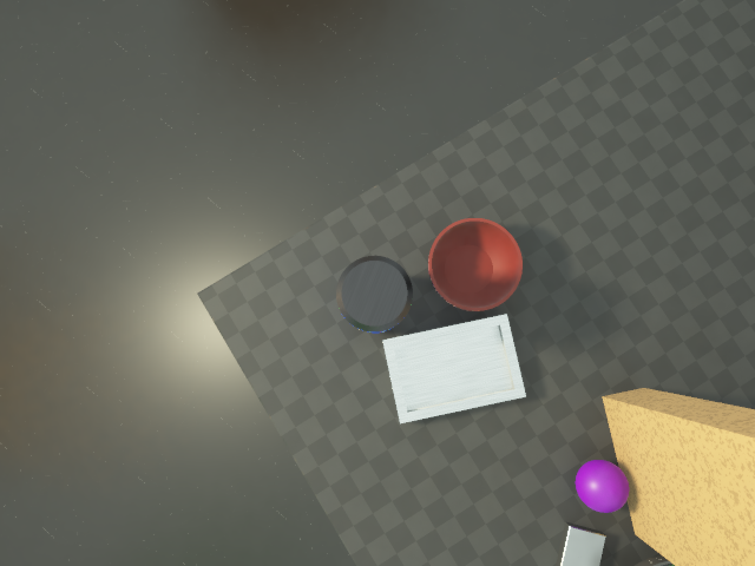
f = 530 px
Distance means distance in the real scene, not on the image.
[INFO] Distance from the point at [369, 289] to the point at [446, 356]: 0.151 m
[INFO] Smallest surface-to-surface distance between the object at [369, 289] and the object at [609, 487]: 0.203 m
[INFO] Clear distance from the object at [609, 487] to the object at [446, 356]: 0.076 m
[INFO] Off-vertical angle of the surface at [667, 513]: 0 deg
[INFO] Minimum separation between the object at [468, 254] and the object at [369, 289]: 0.026 m
